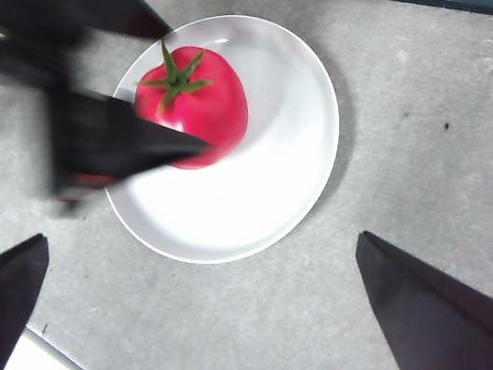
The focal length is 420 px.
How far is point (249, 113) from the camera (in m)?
0.31
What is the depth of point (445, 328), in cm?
8.4
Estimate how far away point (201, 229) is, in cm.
30.0
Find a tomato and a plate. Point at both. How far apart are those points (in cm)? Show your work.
Tomato: pixel (196, 104), depth ≈ 25.1 cm
Plate: pixel (288, 156), depth ≈ 28.9 cm
Difference in the image plane ≈ 7.0 cm
Depth difference = 28.9 − 25.1 = 3.8 cm
Straight-line distance = √(difference in the image plane² + depth difference²) = √(7.0² + 3.8²) = 8.0 cm
